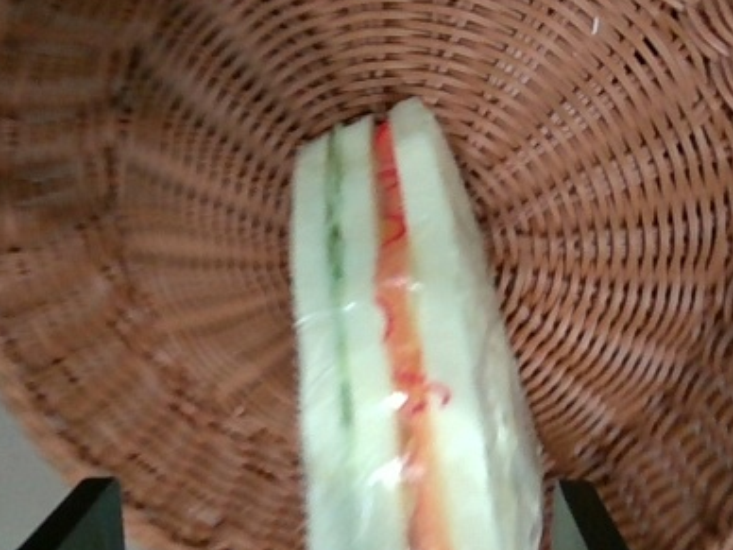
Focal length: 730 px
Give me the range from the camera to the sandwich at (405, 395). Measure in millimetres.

about 187 mm

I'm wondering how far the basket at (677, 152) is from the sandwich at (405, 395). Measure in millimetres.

about 115 mm

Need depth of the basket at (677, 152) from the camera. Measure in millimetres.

about 221 mm

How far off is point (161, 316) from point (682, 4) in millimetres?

about 209 mm

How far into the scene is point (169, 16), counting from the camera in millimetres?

about 237 mm

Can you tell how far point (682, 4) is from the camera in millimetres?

about 199 mm

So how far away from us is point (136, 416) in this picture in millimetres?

about 285 mm

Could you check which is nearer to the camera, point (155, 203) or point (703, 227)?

point (703, 227)

